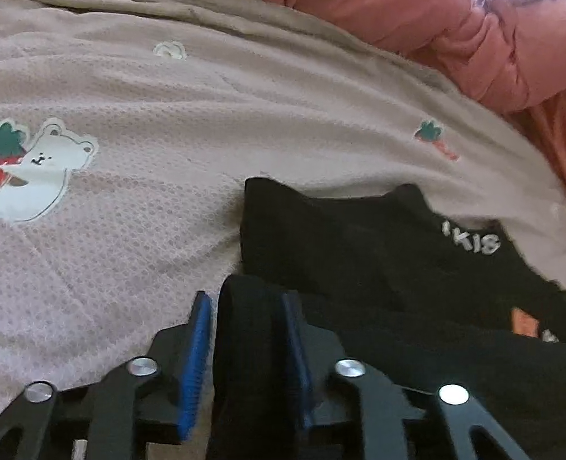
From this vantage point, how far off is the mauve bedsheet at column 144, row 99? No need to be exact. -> I'd say 235 millimeters.
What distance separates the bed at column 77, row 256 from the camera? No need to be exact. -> I'd say 155 millimeters.
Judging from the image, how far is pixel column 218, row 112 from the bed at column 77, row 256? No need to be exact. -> roughly 151 millimeters
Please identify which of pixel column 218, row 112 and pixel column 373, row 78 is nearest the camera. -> Pixel column 218, row 112 is nearer.
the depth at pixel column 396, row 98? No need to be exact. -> About 396 millimeters from the camera.
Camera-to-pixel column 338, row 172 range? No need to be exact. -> I'd say 272 millimeters.
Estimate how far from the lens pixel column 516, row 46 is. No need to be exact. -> Estimated at 389 millimeters.
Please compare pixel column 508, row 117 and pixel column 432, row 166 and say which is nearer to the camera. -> Pixel column 432, row 166 is closer.
